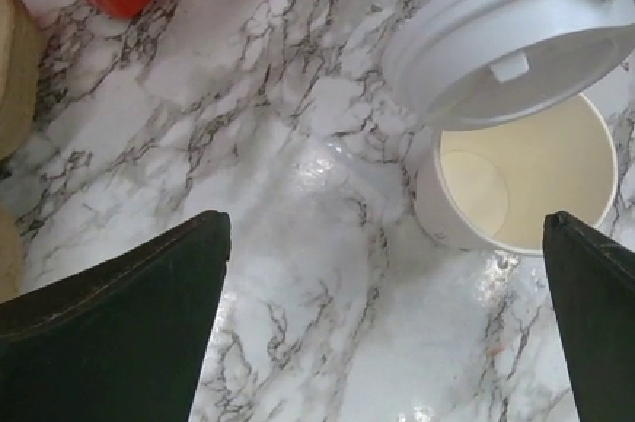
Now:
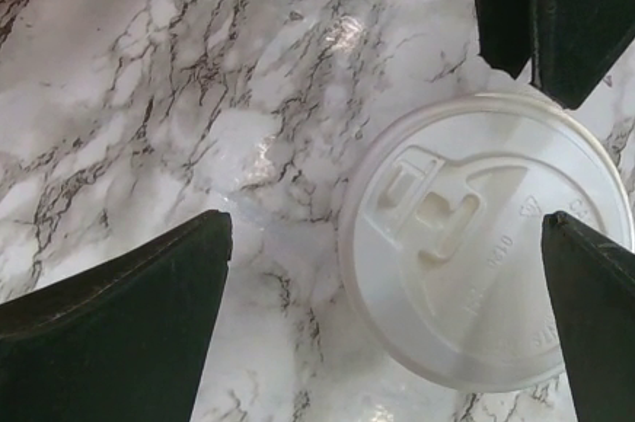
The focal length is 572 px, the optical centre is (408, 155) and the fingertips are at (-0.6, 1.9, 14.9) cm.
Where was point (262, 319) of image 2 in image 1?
[345, 231]
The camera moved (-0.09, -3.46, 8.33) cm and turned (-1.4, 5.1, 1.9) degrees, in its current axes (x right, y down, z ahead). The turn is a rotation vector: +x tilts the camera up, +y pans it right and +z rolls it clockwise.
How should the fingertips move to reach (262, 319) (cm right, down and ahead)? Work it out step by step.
In image 1: (345, 231)
Lens distortion: small
With the camera's turn undone = (345, 231) rotated by (1.4, -5.1, -1.9) degrees = (295, 221)
Shift in y = 221 − 319 = -98 px
Pixels from centre = 221 − 155 = 66 px
Depth = (focal length × move down − pixels from centre × move ahead) ÷ shift = (572 × (-3.46) − 66 × 8.33) ÷ (-98) = (-1979.12 − 549.78) ÷ (-98) = -2528.9 ÷ (-98) = 25.8 cm
Right of the camera = (x − centre x) × depth ÷ focal length = (262 − 408) × 25.8 ÷ 572 = -6.6 cm
Down from the camera = (y − centre y) × depth ÷ focal length = (319 − 155) × 25.8 ÷ 572 = 7.4 cm
From the fingertips = (right, down, depth) − fingertips = (-6.6, 7.4, 25.8) − (-0.6, 1.9, 14.9) = (-6.0, 5.5, 10.9) cm
Between the fingers? no
